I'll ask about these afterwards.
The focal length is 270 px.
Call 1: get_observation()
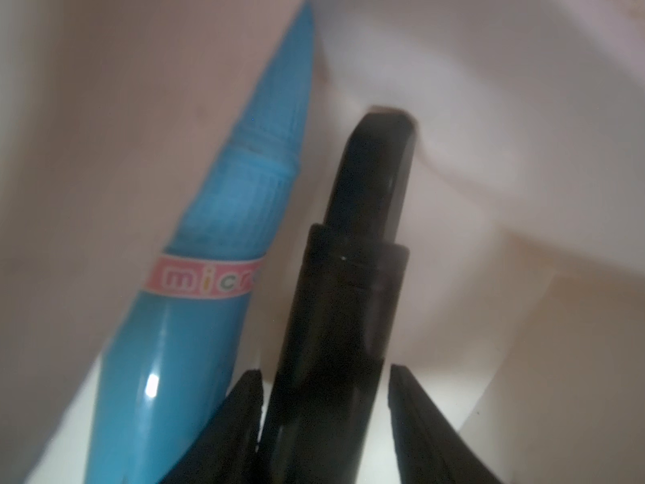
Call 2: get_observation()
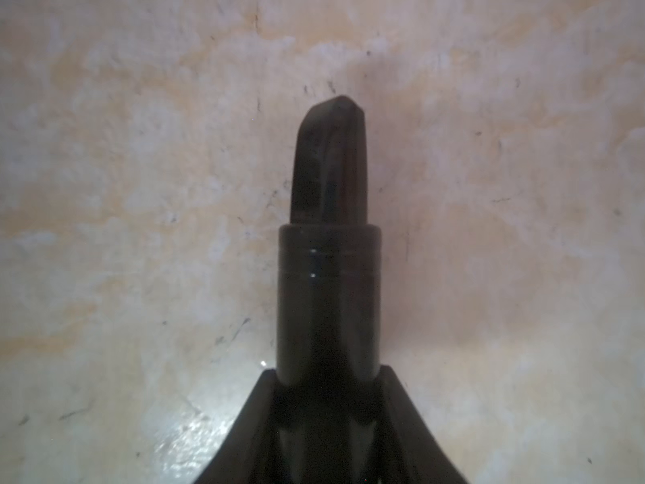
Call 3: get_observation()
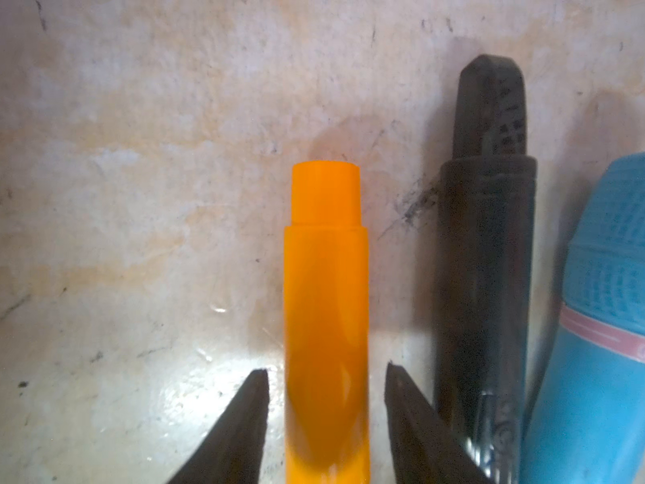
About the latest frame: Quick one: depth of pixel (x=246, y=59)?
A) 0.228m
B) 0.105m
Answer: B
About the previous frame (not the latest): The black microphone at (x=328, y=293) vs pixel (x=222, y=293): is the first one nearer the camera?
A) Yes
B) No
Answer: A
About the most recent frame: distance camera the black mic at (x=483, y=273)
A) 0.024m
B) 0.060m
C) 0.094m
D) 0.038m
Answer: C
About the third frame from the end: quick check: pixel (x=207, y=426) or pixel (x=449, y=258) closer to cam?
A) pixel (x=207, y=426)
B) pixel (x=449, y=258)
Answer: A
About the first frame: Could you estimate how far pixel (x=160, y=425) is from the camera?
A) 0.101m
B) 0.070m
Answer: B
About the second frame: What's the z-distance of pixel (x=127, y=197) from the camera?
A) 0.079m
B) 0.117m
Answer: B
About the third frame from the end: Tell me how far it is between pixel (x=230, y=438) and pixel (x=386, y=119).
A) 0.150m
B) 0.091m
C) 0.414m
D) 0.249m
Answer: B
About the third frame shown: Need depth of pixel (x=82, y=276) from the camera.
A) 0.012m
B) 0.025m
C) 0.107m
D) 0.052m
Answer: C
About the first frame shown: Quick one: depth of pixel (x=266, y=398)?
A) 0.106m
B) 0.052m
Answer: A
